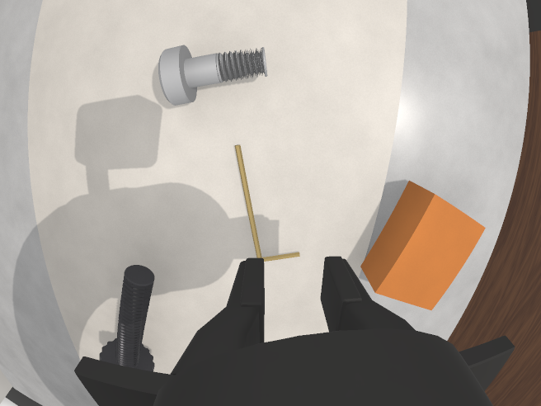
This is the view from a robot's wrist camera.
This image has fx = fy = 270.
<question>Estimate the camera's range to the hex key seen at x=251, y=211.</question>
<answer>roughly 15.6 centimeters</answer>
<question>Looking at this photo, what's the depth of the block seen at x=421, y=248?</question>
<answer>roughly 13.4 centimeters</answer>
<question>What distance separates the spot at pixel x=21, y=107 from the camera?</question>
<answer>roughly 13.5 centimeters</answer>
<question>How far away does the bolt seen at x=204, y=71 sit from the point where this was shot?</question>
<answer>roughly 11.3 centimeters</answer>
<question>Estimate the depth separation of the spot at pixel x=538, y=289 relative to the spot at pixel x=166, y=172.</question>
<answer>roughly 14.6 centimeters</answer>
<question>Which one is deeper in the image, the spot at pixel x=176, y=340 or the spot at pixel x=297, y=167?</question>
<answer>the spot at pixel x=176, y=340</answer>
<question>The spot at pixel x=179, y=269 — depth?</question>
<answer>roughly 17.1 centimeters</answer>
<question>how about the spot at pixel x=71, y=249, is it farther than 8 centimeters from the camera</question>
<answer>yes</answer>
